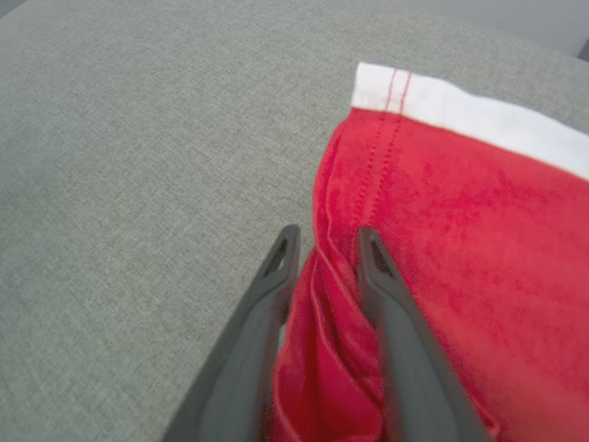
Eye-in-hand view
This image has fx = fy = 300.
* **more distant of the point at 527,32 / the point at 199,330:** The point at 527,32
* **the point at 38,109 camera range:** 221 millimetres
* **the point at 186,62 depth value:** 215 millimetres
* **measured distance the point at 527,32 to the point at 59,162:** 553 millimetres
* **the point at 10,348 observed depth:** 149 millimetres
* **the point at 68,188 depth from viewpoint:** 180 millimetres
